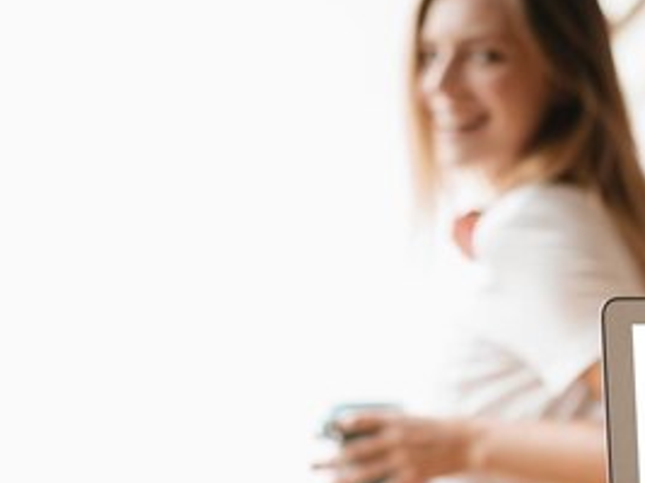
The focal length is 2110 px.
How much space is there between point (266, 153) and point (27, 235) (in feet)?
1.79

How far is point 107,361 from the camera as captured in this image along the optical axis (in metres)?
4.57

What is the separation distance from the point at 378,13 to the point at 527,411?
206 centimetres

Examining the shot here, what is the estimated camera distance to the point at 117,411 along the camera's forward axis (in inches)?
180

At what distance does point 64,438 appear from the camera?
4.62 metres

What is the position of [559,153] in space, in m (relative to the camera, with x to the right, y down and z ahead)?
(0.29, -0.11, 2.56)

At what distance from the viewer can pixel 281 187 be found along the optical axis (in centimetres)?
447

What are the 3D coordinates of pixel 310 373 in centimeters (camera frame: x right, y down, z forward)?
(-3, 28, 447)

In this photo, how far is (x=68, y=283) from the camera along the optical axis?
4.57 metres

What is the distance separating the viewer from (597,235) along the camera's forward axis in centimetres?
243

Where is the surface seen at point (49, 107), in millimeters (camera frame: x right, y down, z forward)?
(-576, -283, 4529)

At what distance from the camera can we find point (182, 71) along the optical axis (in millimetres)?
4505

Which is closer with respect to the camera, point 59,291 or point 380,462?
point 380,462

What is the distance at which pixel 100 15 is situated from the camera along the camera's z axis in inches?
177

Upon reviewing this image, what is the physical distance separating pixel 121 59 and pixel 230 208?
39 centimetres

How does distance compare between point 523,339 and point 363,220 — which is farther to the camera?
point 363,220

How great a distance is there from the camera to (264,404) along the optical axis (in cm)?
451

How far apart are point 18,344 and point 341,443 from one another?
8.07 ft

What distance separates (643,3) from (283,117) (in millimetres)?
1639

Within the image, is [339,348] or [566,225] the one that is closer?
[566,225]

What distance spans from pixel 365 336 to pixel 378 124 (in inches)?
17.6
